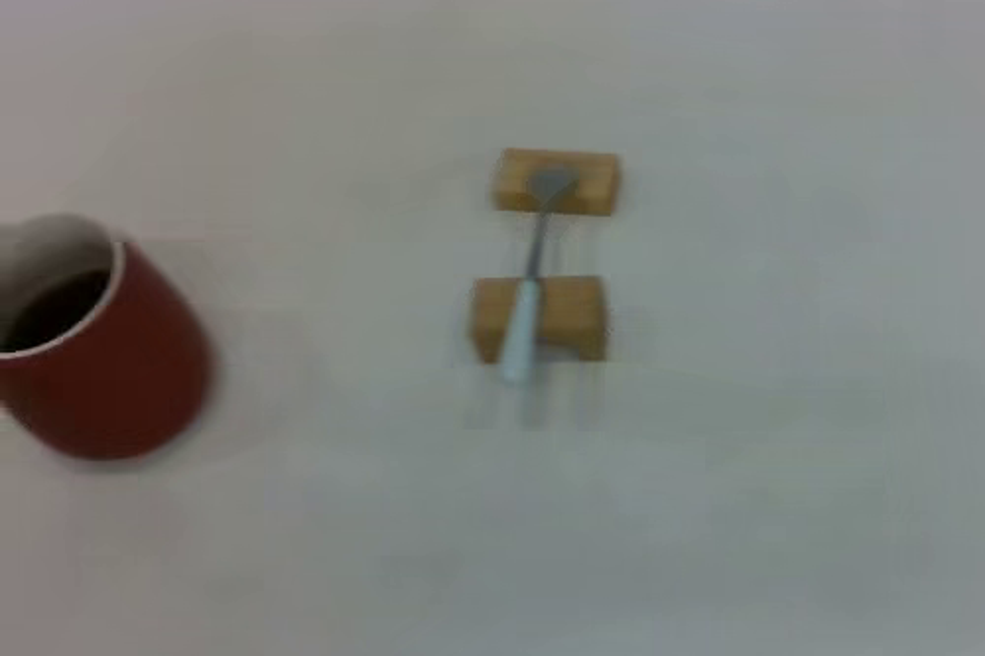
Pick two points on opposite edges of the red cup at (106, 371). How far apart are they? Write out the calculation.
True size ~ 10.6 cm
Edge pixels: (106, 229), (106, 458)
Size in pixels = 458 - 229 = 229 px
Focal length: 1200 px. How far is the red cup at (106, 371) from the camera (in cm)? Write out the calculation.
Depth = focal length * true size / size in pixels = 1200 * 10.6 / 229 = 55.5 cm
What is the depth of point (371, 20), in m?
0.721
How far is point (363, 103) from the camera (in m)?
0.689
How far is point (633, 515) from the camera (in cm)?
55.2
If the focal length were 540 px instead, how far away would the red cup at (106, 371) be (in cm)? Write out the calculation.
Depth = focal length * true size / size in pixels = 540 * 10.6 / 229 = 25.0 cm
